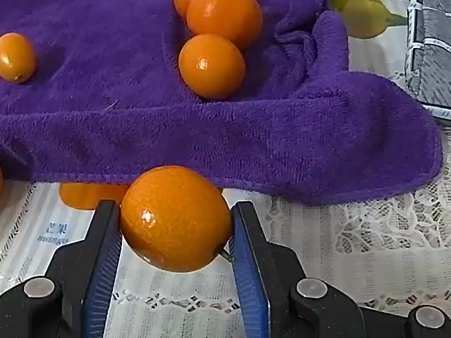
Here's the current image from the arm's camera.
The estimated width of the orange at (174, 218) is 3.2 cm.
The z-distance from the camera to the orange at (174, 218) is 10.2 cm.
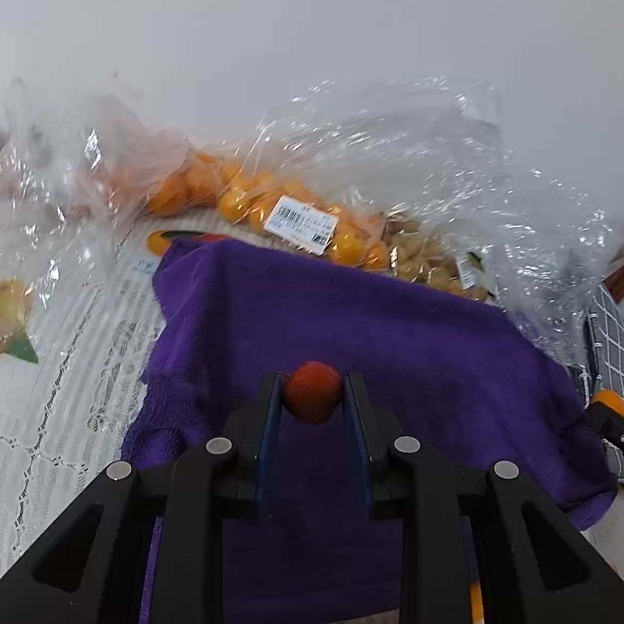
The estimated width of the small red fruit at (313, 391) is 2.1 cm.
The z-distance from the camera to the purple towel at (370, 334) is 24.5 cm.
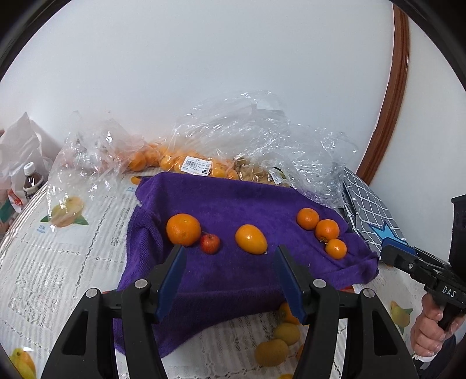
The z-distance from the camera to the oval fruit at (250, 240) is 20.8 cm.
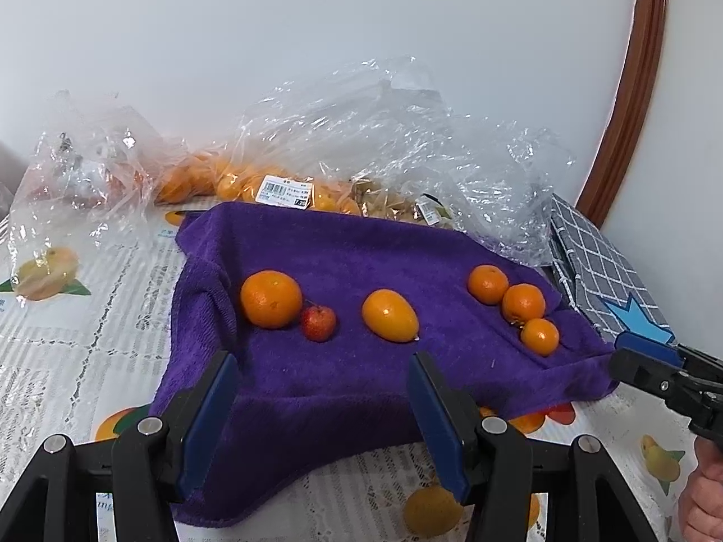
The z-distance from the camera to the purple towel at (356, 385) is 19.9 cm.
